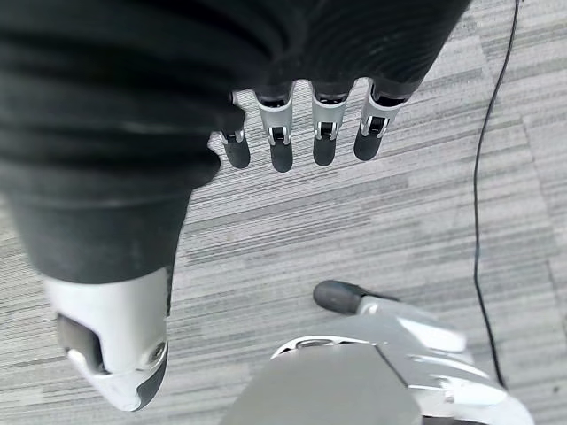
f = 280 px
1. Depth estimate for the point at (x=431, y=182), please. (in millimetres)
Maybe 574 millimetres.
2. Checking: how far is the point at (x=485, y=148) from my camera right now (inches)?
I'd estimate 22 inches.
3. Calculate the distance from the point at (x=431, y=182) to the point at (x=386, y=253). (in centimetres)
About 17 centimetres, straight-line.
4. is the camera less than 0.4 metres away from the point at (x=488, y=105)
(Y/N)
N
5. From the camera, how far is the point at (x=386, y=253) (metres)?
The camera is 0.58 metres from the point at (x=386, y=253).
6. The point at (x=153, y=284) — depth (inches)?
The depth is 3 inches.
